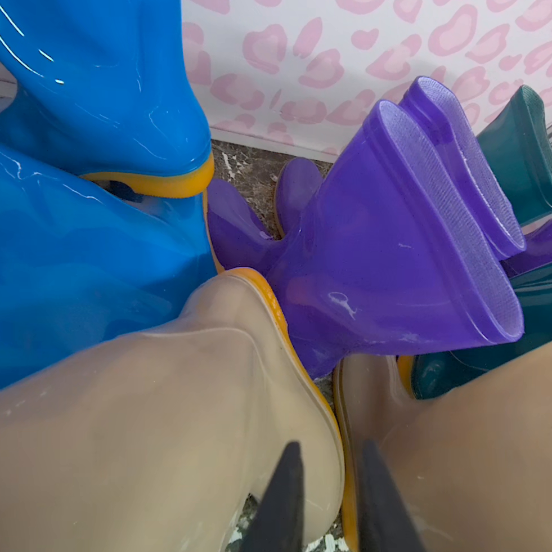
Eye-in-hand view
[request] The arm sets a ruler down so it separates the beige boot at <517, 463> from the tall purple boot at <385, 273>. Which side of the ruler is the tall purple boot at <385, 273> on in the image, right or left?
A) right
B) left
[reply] B
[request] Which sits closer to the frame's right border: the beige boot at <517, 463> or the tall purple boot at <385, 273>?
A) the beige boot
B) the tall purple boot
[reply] A
